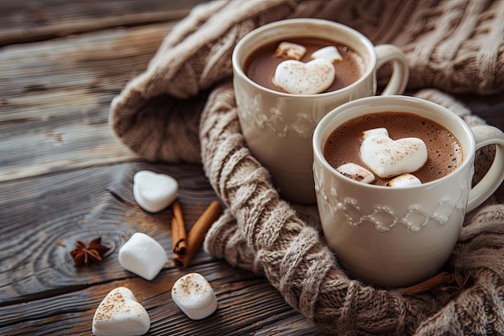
- Can you estimate how wide the cinnamon stick at pixel column 198, row 234 actually is?
- 0.4 inches
- Tell me the actual length of the star anise at pixel column 88, row 251.
- 0.9 inches
- In the real world, how long is the hot chocolate at pixel column 396, row 130?
- 3.0 inches
- How much length does the white marshmallow heart at pixel column 392, row 155 have?
- 1.4 inches
- gripper aperture needed for the white ceramic mug at pixel column 403, row 212?
- 4.0 inches
- So how far is the star anise at pixel column 88, row 251 from the hot chocolate at pixel column 396, row 130?
- 8.0 inches
